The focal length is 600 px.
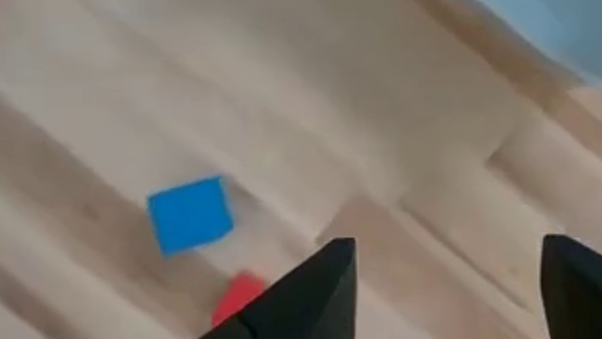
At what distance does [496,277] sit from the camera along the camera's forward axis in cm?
31.5

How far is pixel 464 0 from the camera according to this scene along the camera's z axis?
30.7 centimetres

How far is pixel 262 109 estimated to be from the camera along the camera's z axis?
32.4 centimetres

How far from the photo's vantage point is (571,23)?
300mm

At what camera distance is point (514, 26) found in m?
0.305

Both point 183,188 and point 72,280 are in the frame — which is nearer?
point 183,188

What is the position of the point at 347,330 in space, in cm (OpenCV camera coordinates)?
(0.8, 2.5, 9.5)

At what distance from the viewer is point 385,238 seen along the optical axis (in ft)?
1.052

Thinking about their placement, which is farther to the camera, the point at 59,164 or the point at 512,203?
the point at 59,164

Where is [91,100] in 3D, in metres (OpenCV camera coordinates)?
(-0.108, -0.037, 0.335)

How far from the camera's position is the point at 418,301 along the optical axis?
32.1cm

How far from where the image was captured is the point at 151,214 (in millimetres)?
308

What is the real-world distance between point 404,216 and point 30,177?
199mm

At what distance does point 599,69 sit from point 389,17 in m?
0.113

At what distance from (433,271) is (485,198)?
49mm

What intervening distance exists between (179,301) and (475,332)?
0.162m

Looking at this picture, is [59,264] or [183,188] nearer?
[183,188]

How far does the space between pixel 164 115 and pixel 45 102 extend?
6.3 cm

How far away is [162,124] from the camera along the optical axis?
0.331m

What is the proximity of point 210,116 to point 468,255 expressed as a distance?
0.514 feet

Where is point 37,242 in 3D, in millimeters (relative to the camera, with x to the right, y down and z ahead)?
(-137, 38, 343)
